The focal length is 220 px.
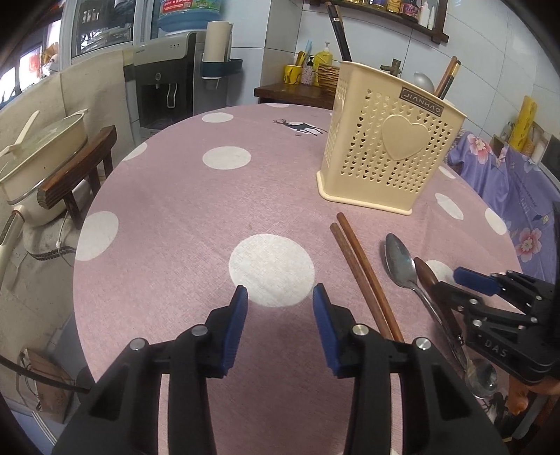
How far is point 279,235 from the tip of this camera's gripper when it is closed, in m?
0.074

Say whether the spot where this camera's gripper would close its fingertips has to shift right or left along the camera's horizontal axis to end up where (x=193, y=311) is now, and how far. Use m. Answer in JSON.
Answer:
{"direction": "left", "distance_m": 0.062}

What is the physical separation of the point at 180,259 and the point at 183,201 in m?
0.076

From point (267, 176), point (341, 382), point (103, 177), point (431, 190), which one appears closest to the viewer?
point (341, 382)

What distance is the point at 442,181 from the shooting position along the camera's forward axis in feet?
1.175

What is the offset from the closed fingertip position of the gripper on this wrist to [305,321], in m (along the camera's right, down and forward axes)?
(0.018, 0.027, 0.014)

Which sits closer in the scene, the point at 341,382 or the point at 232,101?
the point at 341,382

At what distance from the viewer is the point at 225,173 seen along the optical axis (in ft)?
0.835

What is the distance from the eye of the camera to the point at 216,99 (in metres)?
0.760

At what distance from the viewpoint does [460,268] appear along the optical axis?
162 millimetres

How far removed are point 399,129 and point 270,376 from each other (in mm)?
232

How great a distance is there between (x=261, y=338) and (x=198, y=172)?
21.1 cm

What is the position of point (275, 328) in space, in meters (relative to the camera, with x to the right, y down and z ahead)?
(-0.003, 0.064, 0.139)

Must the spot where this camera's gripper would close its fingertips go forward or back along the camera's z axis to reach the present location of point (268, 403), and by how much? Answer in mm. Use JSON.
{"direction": "back", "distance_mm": 28}

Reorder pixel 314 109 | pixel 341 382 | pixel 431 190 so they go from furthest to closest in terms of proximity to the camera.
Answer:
pixel 314 109
pixel 431 190
pixel 341 382

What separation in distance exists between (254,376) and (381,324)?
0.102 meters

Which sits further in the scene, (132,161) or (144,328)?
(132,161)

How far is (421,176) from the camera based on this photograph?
0.672 ft

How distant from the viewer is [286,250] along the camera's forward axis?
0.186 metres

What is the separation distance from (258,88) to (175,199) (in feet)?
2.424

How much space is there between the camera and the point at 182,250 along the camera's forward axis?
0.562 feet

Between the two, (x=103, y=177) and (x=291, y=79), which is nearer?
(x=103, y=177)

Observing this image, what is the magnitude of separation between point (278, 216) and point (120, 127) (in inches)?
36.66

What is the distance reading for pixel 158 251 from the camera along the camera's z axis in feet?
0.546

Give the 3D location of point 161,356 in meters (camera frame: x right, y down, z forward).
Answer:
(-0.046, 0.046, 0.063)

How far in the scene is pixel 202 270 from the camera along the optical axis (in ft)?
0.532

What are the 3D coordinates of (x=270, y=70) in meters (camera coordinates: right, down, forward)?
(-0.046, -0.739, 0.750)
